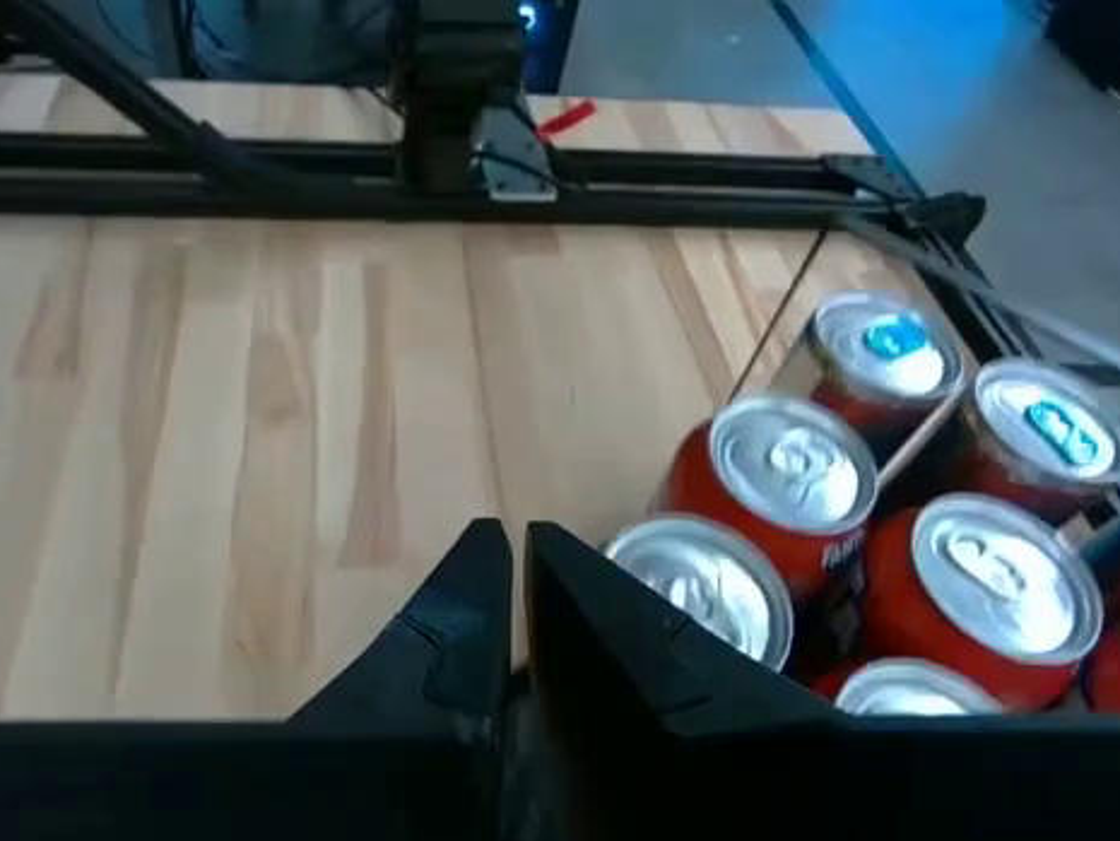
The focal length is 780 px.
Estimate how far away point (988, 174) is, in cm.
237.9
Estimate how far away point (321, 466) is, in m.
0.43
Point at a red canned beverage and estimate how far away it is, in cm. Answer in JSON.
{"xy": [769, 473], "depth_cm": 24.4}
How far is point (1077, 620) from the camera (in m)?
0.22
